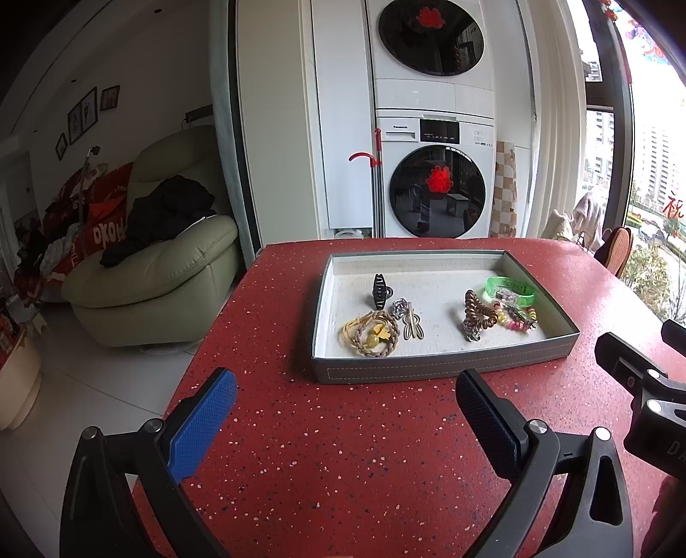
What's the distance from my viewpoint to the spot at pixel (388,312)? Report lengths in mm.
About 321 millimeters
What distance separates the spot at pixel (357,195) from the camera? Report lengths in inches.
About 49.9 inches
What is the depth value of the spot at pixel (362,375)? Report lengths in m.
About 0.230 meters
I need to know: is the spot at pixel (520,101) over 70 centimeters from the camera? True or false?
True
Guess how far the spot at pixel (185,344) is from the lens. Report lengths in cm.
About 104.8 centimeters
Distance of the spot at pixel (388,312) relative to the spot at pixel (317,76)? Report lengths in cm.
About 122.4 centimeters
